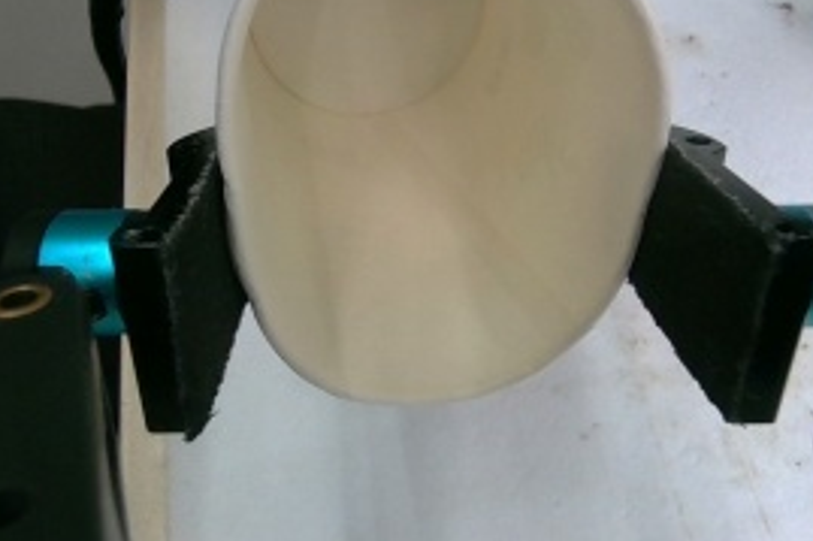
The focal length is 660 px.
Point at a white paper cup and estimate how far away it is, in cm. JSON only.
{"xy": [442, 101], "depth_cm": 14.5}
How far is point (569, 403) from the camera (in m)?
0.20
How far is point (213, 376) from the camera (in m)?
0.09
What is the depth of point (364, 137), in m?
0.14
